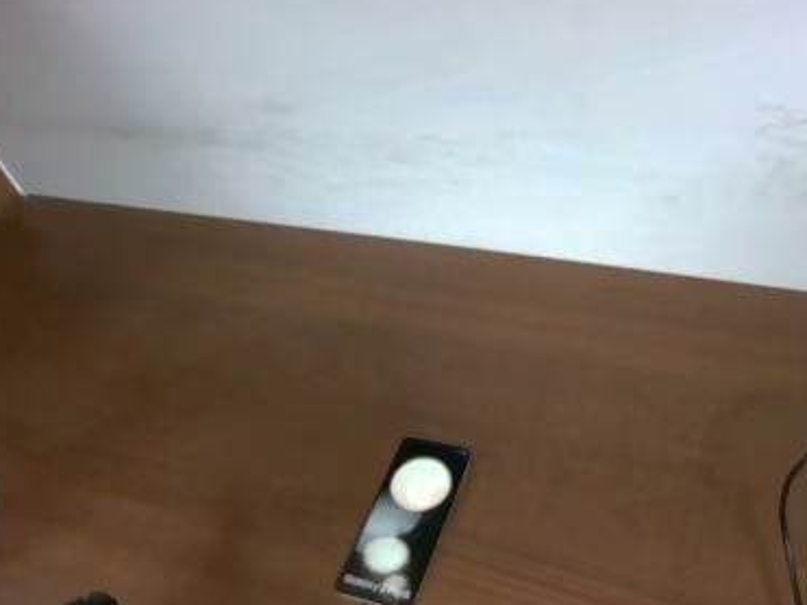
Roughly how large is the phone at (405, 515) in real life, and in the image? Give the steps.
Actual span ≈ 16.2 cm
Opposite edges: (370, 604), (435, 442)
Span in the image = √((435 − 370)² + (604 − 442)²) = 175 px
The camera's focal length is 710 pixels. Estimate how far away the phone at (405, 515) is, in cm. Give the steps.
Distance from the camera = focal length × actual span / span in the image = 710 × 16.2 / 175 = 65.7 cm
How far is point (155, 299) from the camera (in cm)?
88.3
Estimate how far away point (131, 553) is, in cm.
64.0
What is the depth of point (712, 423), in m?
0.666
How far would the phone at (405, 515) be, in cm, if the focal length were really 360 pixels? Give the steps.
Distance from the camera = focal length × actual span / span in the image = 360 × 16.2 / 175 = 33.3 cm
